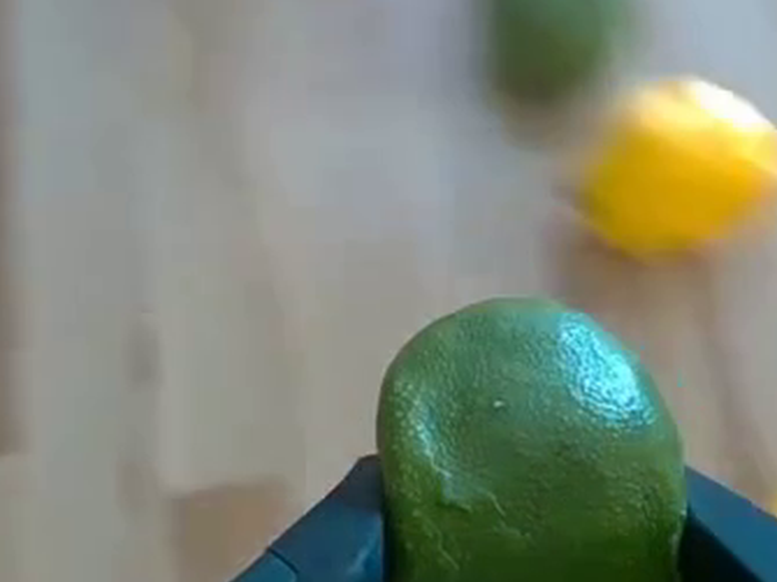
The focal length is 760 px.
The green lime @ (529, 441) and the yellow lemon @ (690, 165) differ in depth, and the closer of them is the green lime.
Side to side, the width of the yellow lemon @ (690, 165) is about 0.056 meters.
